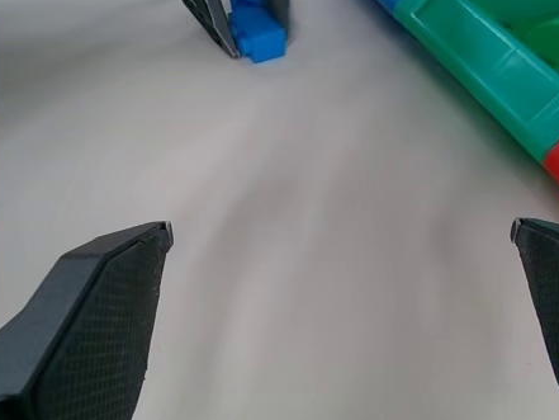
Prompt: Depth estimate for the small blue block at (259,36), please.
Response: 10 inches

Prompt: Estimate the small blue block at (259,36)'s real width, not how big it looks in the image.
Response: 1 inch

